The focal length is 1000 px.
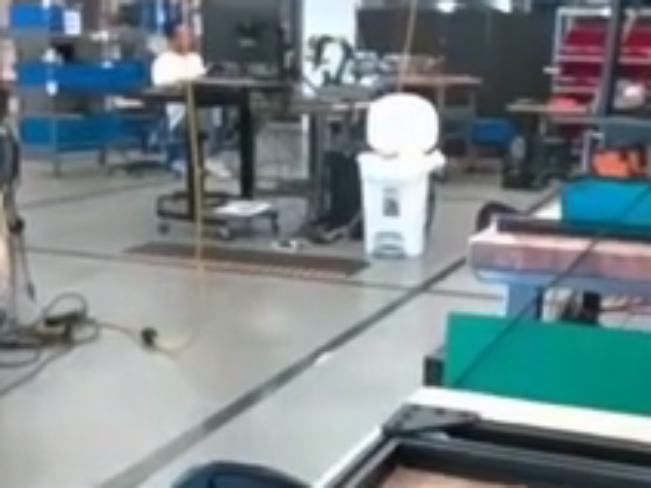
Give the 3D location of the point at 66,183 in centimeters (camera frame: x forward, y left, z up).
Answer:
(649.2, 161.2, 35.6)

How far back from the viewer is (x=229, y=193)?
6.47m

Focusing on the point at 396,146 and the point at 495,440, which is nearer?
the point at 495,440

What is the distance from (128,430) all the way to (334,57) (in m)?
3.15

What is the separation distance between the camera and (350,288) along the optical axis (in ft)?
16.87

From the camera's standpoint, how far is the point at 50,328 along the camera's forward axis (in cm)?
421.0

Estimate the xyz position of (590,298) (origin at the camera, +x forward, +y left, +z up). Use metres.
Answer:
(1.859, -0.500, -0.102)

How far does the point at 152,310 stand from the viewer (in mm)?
4751

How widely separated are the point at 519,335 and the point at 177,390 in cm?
212.8

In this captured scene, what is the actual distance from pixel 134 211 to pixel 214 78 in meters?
1.17

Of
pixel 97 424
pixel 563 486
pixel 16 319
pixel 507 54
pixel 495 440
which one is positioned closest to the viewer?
pixel 563 486

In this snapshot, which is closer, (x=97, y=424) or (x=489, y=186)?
(x=97, y=424)

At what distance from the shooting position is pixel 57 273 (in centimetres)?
534.9

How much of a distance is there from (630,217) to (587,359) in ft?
1.08

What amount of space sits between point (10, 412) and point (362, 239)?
9.524 ft

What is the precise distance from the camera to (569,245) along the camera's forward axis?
5.710ft

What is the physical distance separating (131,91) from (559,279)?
4.47 meters

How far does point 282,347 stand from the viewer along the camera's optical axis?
4126mm

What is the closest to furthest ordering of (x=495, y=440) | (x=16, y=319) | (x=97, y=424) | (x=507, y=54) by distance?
(x=495, y=440) < (x=97, y=424) < (x=16, y=319) < (x=507, y=54)

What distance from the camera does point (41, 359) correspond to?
3.99 metres

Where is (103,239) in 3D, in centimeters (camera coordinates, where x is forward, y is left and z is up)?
(586.1, 125.8, 1.1)

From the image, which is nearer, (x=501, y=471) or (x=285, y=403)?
(x=501, y=471)

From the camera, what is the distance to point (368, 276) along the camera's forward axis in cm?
530.1
